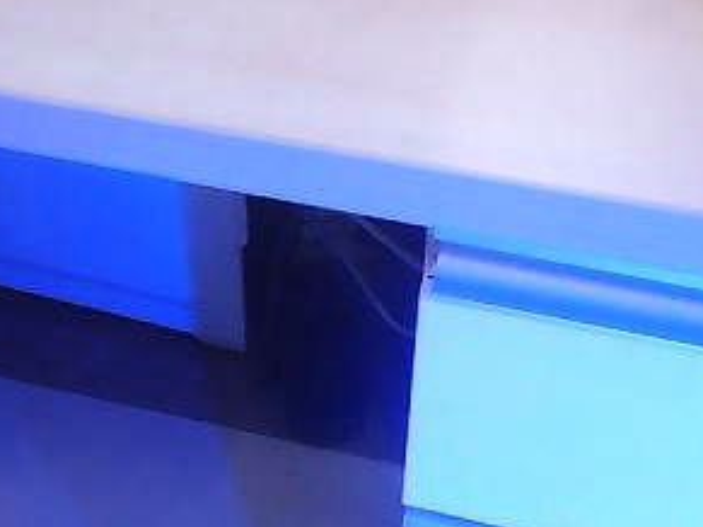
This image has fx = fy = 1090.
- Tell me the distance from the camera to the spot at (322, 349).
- around 128.2 centimeters
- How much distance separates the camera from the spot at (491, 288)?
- around 37.1 centimeters
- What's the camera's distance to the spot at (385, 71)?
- around 38.3 centimeters
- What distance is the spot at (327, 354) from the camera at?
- around 127.9 centimeters
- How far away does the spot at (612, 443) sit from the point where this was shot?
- around 40.5 centimeters
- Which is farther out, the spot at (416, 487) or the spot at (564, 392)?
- the spot at (416, 487)
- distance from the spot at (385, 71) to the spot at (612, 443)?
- around 15.9 centimeters
